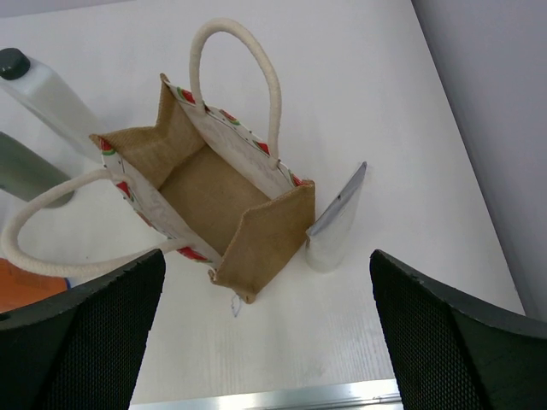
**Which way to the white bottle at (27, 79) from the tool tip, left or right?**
left

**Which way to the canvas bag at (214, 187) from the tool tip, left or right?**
left

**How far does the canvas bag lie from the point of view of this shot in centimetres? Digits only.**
47.8

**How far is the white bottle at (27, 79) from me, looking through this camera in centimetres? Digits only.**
37.2

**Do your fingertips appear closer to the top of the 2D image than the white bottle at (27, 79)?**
no

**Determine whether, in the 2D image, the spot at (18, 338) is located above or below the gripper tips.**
below

